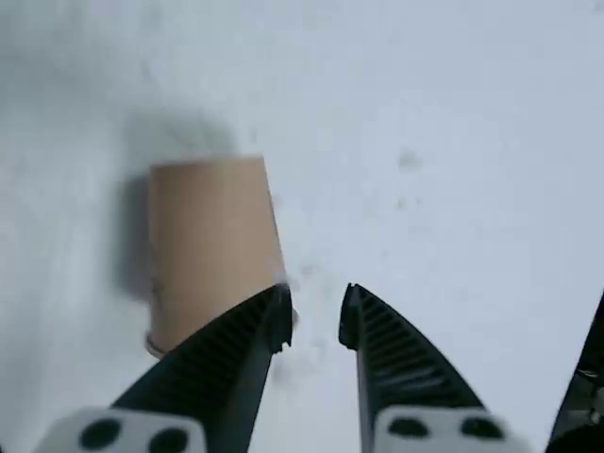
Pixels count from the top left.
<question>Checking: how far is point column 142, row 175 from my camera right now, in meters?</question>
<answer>0.223</answer>
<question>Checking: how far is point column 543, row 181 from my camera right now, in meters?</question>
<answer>0.331</answer>
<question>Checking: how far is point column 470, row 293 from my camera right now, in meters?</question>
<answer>0.335</answer>
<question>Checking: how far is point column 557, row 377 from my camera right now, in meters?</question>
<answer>0.406</answer>
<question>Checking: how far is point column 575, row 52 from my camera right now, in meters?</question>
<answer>0.312</answer>
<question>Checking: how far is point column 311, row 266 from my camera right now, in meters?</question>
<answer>0.272</answer>
